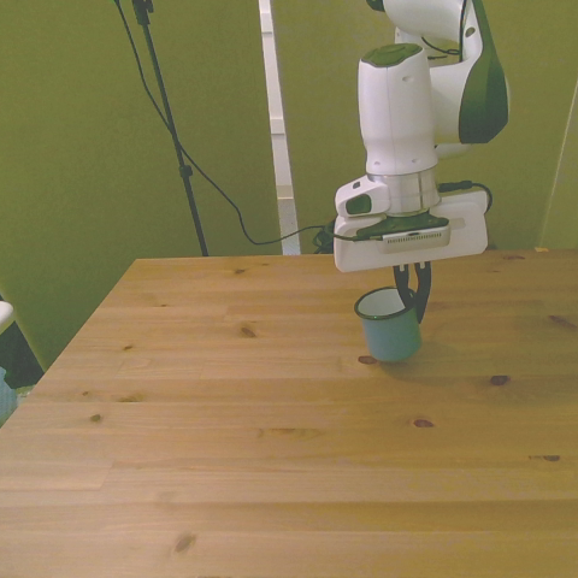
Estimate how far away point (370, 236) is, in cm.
60.1
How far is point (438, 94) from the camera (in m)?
0.566
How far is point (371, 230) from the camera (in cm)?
59.7
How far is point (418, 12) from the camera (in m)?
0.674
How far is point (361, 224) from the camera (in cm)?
58.2
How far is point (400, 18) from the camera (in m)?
0.699
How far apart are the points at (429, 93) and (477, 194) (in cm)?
14.0
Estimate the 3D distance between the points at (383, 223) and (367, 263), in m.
0.058
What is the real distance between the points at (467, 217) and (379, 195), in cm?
11.8
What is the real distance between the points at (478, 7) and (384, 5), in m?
0.155
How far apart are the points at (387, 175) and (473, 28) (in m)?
0.246
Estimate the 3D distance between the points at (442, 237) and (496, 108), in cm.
16.3
